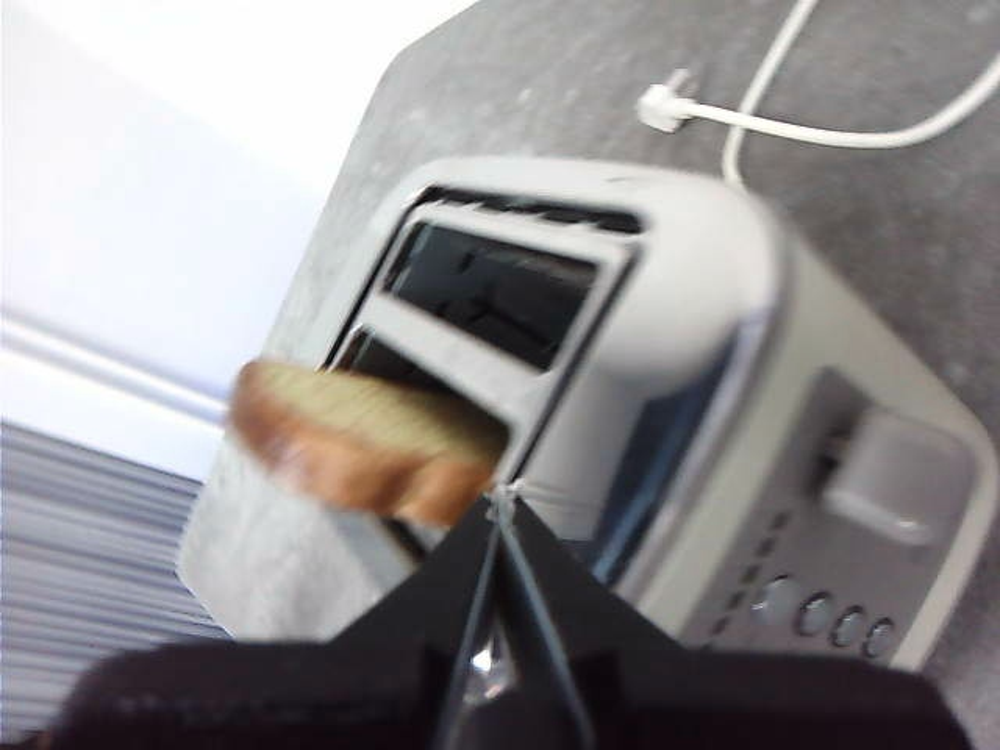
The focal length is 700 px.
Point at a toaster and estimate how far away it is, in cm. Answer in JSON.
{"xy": [730, 441], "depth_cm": 16.3}
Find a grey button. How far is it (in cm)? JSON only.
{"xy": [775, 602], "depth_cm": 18.8}
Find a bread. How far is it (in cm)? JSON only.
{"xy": [355, 441], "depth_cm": 20.4}
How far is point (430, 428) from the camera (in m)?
0.239
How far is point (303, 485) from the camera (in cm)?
20.1
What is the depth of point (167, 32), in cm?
114.5
